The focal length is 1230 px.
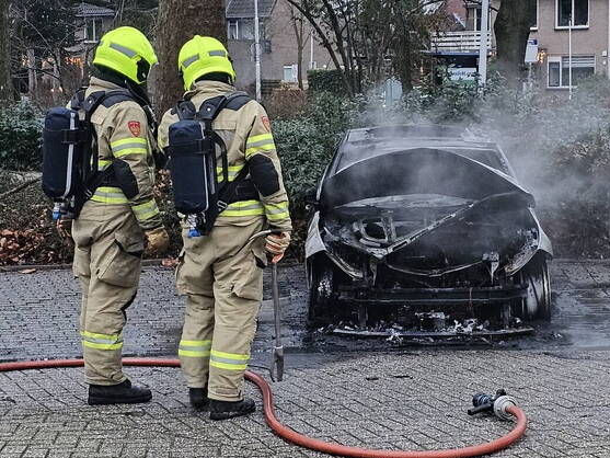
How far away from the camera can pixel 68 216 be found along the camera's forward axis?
665 cm

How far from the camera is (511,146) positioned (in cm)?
1263

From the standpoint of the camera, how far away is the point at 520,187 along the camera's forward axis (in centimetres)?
867

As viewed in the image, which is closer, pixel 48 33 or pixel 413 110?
pixel 413 110

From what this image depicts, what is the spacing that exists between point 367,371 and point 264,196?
1.90m

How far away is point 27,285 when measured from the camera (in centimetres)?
1128

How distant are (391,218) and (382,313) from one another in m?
0.76

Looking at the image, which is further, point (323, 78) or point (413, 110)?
point (323, 78)

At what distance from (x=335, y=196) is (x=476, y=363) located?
5.92 ft

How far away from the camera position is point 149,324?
31.7 feet

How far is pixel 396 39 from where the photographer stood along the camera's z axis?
21.6m

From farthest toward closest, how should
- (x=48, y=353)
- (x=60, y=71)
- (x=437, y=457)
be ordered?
(x=60, y=71)
(x=48, y=353)
(x=437, y=457)

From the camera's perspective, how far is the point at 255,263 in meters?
6.31

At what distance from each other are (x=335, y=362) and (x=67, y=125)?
267 centimetres

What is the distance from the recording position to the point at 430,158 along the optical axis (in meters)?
9.02

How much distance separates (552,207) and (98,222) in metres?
6.63

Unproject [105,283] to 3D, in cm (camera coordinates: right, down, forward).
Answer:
(-105, 29, 658)

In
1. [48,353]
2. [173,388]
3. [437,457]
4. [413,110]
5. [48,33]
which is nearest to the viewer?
[437,457]

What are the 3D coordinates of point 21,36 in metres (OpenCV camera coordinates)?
(-7.39, -5.02, 32.76)

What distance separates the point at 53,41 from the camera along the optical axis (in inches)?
1349

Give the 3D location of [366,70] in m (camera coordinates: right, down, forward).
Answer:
(1.10, -2.82, 21.98)

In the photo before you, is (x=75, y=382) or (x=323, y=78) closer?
(x=75, y=382)

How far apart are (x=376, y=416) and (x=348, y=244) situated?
254 cm
